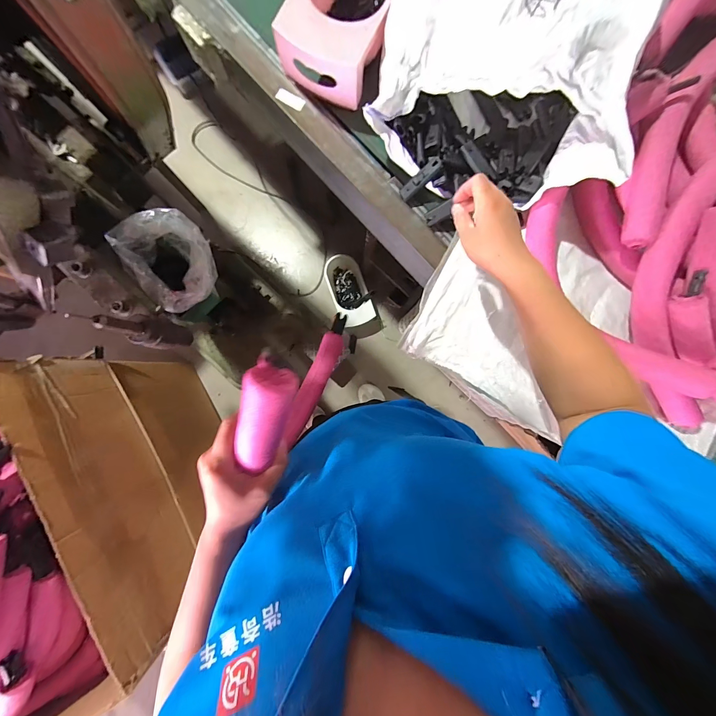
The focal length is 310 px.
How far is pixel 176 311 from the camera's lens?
1.692 ft

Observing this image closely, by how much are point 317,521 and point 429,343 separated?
35.4 cm

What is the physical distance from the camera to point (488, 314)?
0.537 metres

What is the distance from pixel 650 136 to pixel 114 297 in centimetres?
85.2

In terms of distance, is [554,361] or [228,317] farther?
[228,317]

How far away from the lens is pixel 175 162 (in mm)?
1297

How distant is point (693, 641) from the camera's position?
129mm

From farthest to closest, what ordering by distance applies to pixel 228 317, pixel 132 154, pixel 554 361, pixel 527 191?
pixel 228 317 → pixel 132 154 → pixel 527 191 → pixel 554 361

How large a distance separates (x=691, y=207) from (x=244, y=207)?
1386 millimetres

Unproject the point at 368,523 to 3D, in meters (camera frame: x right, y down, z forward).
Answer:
(0.007, 0.116, 0.218)

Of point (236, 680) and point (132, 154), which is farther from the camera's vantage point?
point (132, 154)

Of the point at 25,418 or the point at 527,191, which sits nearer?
the point at 527,191

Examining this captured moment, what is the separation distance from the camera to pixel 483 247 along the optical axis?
370 millimetres

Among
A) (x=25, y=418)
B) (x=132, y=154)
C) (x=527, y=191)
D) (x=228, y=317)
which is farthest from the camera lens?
(x=228, y=317)

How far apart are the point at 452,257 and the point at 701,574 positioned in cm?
48.2

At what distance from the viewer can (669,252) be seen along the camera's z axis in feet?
1.562

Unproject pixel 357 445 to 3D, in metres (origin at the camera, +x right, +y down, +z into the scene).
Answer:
(-0.001, 0.083, 0.297)

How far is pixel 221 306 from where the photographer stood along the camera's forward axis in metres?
1.163

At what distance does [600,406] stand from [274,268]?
125.9cm

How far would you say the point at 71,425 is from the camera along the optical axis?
0.695 m

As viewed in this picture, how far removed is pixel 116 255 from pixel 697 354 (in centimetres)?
95.0

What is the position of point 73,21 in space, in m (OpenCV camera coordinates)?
(-0.333, -0.393, 0.363)

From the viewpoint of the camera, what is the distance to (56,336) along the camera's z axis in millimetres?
1249
